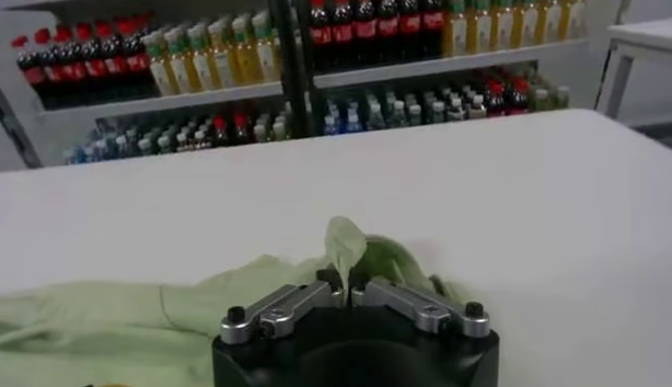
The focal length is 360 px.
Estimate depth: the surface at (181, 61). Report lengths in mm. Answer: Roughly 1192 mm
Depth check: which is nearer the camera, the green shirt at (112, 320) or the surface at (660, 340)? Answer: The surface at (660, 340)
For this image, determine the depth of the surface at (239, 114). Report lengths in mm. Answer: Roughly 1323 mm
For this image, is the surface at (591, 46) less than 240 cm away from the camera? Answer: Yes
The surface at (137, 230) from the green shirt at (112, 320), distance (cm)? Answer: Roughly 13.4 cm
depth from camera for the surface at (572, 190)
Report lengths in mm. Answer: Roughly 358 mm
